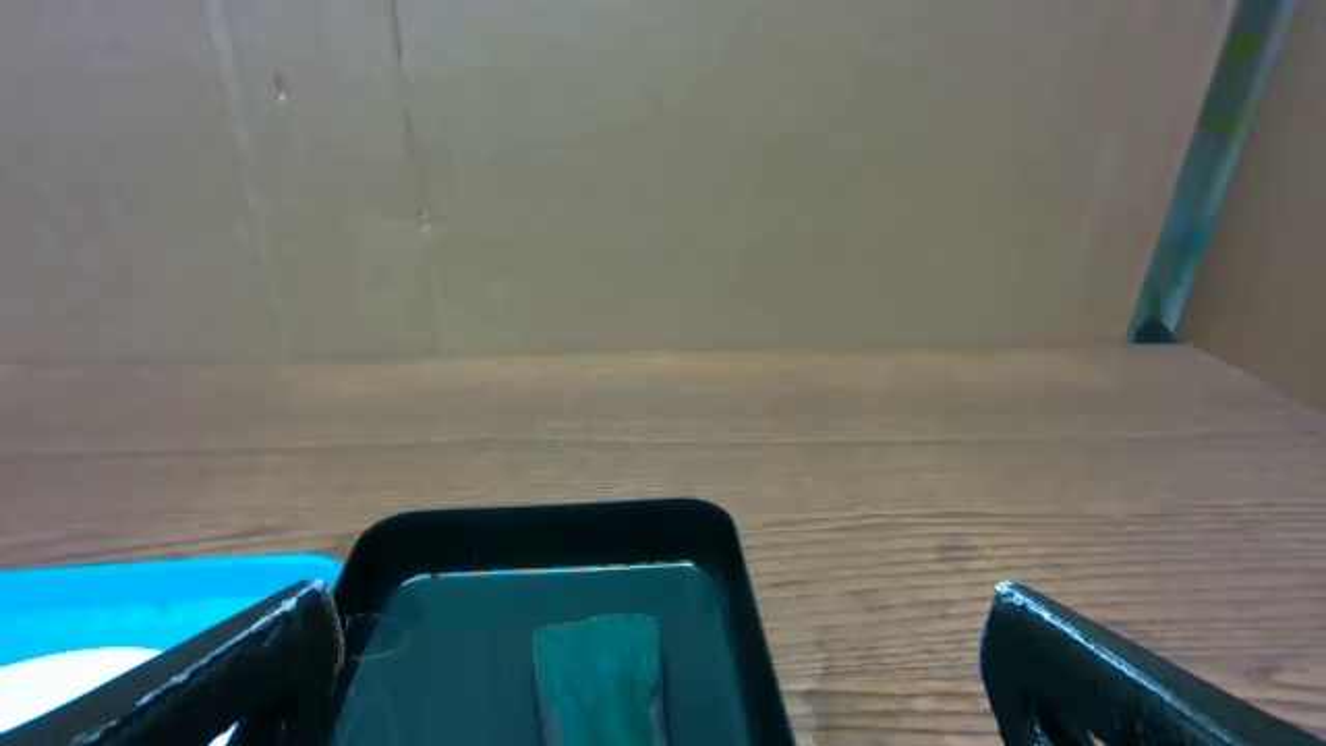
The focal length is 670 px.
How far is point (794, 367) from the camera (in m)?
0.607
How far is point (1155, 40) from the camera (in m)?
0.541
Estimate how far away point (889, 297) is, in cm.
62.7
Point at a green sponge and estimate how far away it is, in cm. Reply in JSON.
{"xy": [595, 653], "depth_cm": 27.7}
